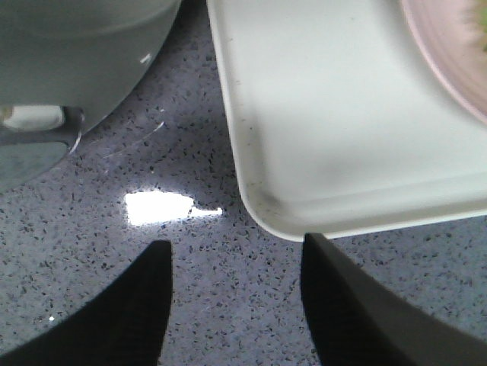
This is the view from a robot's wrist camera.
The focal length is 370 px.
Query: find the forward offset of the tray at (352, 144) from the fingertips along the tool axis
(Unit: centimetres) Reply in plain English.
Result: 8.4 cm or so.
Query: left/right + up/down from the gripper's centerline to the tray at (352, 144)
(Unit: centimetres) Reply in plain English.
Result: Needs 6.3 cm right and 1.1 cm up to point at the tray at (352, 144).
